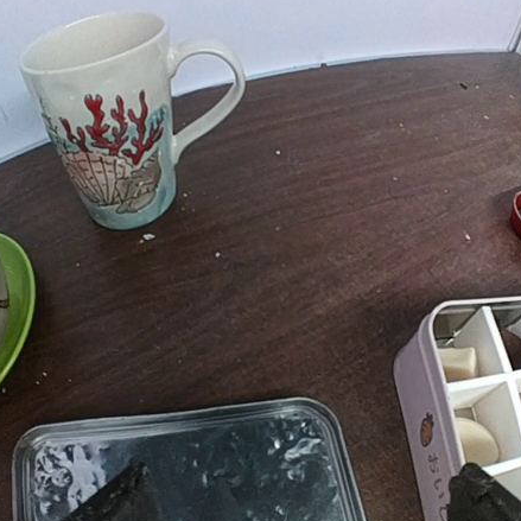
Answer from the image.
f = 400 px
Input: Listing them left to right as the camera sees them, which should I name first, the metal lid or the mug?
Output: the mug
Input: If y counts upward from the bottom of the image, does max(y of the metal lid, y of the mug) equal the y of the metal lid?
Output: no
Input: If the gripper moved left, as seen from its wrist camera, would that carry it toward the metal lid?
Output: yes
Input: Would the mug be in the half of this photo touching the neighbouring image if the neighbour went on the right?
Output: no
